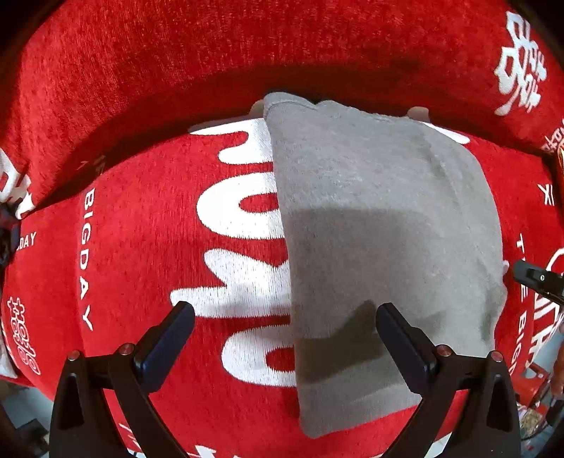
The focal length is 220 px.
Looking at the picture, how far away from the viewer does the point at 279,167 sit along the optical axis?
154mm

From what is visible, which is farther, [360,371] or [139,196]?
[139,196]

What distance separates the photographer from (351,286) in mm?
128

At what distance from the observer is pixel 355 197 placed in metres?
0.138

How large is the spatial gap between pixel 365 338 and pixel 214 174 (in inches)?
7.62

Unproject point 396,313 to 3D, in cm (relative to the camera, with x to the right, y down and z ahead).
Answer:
(5.6, 3.7, 9.3)

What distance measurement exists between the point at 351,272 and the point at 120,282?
0.751ft

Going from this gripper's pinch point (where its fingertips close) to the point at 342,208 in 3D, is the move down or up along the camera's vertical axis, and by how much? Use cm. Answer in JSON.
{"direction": "up", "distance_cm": 5.5}

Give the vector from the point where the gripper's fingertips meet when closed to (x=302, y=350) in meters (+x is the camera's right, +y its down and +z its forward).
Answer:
(0.013, 0.037, -0.005)

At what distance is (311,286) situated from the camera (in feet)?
0.429

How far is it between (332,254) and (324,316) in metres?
0.039

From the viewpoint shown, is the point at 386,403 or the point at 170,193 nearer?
the point at 386,403

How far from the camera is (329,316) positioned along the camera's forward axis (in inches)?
4.96

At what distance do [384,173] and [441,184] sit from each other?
63 mm

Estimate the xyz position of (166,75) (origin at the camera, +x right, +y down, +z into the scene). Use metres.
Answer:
(-0.095, -0.133, 0.121)

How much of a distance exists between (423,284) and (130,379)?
171 mm

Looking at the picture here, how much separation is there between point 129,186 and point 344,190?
0.238 metres

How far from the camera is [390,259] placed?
13.1cm

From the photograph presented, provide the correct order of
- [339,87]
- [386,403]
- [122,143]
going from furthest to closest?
[122,143], [339,87], [386,403]

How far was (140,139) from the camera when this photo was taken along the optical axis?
0.204 metres

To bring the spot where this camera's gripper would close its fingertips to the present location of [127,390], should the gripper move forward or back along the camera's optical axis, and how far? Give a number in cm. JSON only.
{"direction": "back", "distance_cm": 8.8}

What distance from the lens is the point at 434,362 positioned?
56 mm

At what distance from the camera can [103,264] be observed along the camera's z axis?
19.3 centimetres

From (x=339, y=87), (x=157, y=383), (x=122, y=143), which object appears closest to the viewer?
(x=157, y=383)

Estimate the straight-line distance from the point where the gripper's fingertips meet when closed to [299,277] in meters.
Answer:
0.015

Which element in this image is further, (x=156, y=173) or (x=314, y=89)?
(x=156, y=173)

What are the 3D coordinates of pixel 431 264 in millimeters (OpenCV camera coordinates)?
(108, 19, 131)
